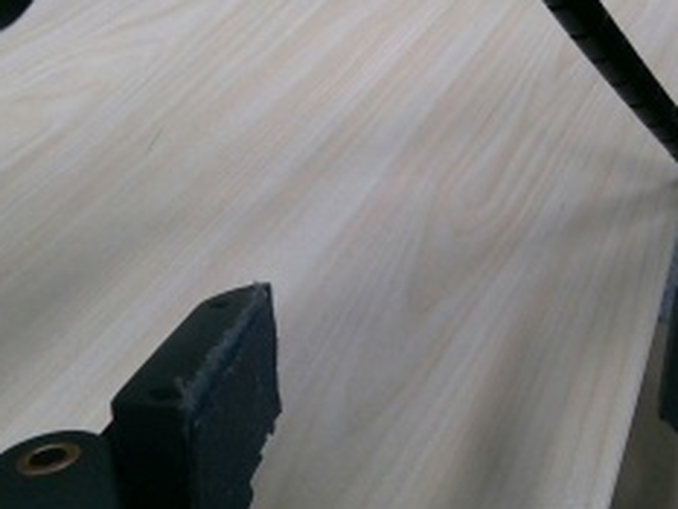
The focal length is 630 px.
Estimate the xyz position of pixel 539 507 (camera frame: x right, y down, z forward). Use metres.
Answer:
(0.050, 0.064, 0.150)

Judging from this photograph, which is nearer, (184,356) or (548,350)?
(184,356)

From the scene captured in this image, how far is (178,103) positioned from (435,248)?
125 mm

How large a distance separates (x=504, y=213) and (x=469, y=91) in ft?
0.244

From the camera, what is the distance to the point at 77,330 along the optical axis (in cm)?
19.3

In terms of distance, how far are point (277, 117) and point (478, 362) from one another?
0.133 m

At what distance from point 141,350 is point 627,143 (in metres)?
0.195

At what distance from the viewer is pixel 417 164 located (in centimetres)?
23.9

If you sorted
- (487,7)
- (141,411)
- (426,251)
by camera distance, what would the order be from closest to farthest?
1. (141,411)
2. (426,251)
3. (487,7)

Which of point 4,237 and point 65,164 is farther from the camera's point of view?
point 65,164

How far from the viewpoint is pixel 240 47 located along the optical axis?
11.53 inches

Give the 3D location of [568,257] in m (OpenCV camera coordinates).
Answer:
(0.078, 0.001, 0.206)

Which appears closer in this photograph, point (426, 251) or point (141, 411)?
point (141, 411)

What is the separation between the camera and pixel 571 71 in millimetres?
279

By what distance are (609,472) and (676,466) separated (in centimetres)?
10.0

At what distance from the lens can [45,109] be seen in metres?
0.264

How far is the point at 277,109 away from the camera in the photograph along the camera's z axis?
0.861 feet

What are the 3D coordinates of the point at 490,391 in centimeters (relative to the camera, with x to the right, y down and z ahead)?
(4.3, 3.9, 17.3)

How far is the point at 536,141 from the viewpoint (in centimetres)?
24.6

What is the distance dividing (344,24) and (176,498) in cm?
27.1

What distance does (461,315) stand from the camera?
0.191m

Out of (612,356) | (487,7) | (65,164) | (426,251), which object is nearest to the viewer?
(612,356)

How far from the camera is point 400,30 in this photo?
11.87 inches
